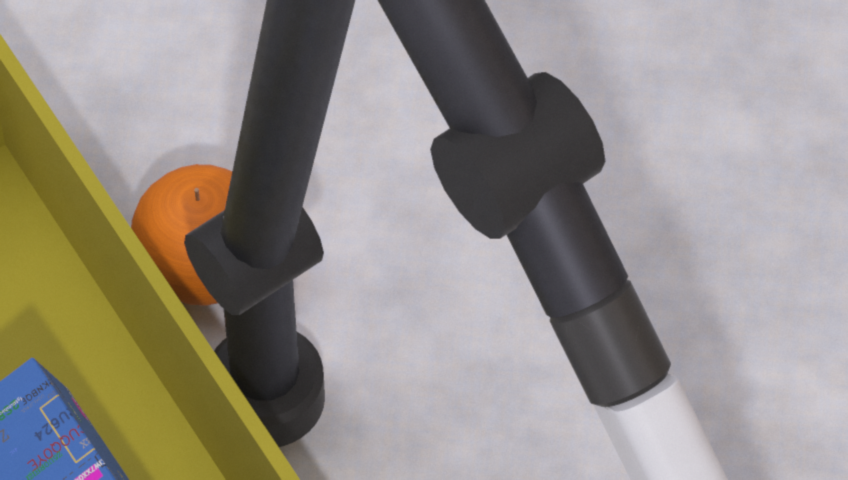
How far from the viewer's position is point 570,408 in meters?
1.932

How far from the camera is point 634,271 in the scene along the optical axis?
1983mm

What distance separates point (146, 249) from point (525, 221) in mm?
539

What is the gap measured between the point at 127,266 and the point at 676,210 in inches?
13.78

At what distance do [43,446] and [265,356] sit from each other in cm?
15.6

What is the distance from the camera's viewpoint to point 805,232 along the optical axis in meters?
1.997

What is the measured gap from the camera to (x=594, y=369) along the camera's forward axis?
144.1 cm

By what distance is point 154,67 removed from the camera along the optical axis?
6.769 ft

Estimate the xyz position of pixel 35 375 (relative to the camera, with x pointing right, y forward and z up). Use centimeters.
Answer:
(-20.9, 177.4, -7.3)

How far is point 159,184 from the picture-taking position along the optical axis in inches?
76.18

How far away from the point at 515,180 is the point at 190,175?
55.1 centimetres

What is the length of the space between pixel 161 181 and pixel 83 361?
0.382 feet

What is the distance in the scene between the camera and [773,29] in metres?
2.078

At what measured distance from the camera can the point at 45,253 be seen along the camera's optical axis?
198.7 centimetres

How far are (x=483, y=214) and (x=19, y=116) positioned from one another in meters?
0.586

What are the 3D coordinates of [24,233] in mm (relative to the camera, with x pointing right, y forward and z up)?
(-242, 1994, 4)

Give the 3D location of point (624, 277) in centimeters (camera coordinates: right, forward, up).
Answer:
(8.8, 144.2, -1.6)

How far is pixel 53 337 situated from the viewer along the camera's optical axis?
1.955m
